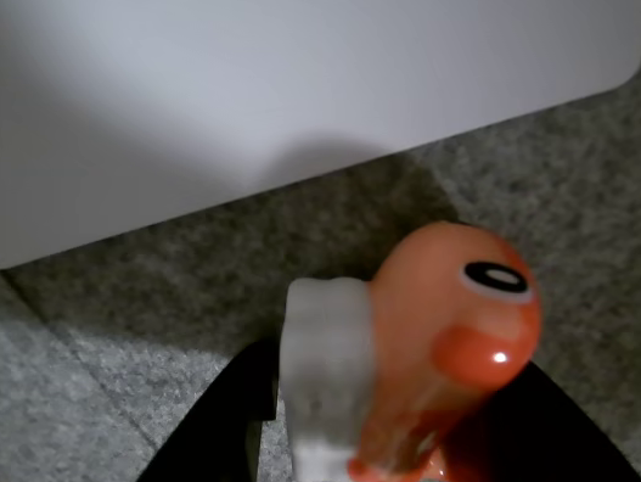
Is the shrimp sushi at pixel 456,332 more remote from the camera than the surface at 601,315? No.
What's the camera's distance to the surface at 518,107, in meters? 0.081 m.
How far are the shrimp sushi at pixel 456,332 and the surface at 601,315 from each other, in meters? 0.080 m.
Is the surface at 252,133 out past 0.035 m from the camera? Yes.
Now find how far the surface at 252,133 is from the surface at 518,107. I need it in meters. 0.073 m.
